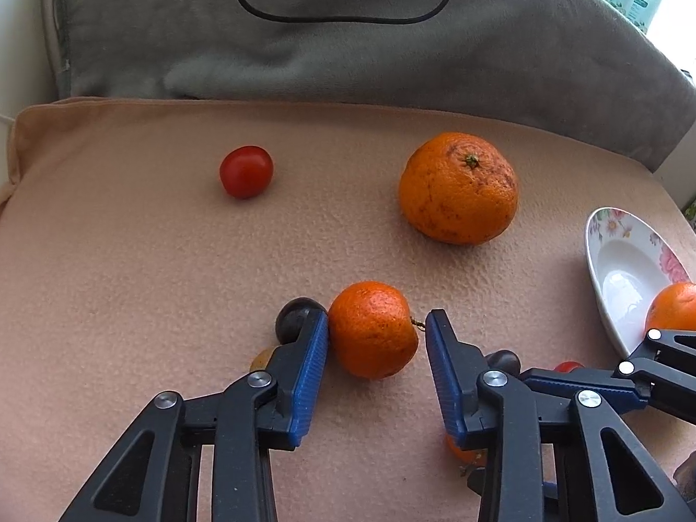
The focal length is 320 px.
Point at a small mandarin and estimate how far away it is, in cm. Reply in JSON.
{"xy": [373, 330], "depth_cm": 11.4}
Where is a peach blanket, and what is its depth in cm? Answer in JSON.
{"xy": [122, 280], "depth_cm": 12.8}
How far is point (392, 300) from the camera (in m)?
0.122
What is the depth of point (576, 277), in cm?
20.4
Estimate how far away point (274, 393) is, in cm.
7.5
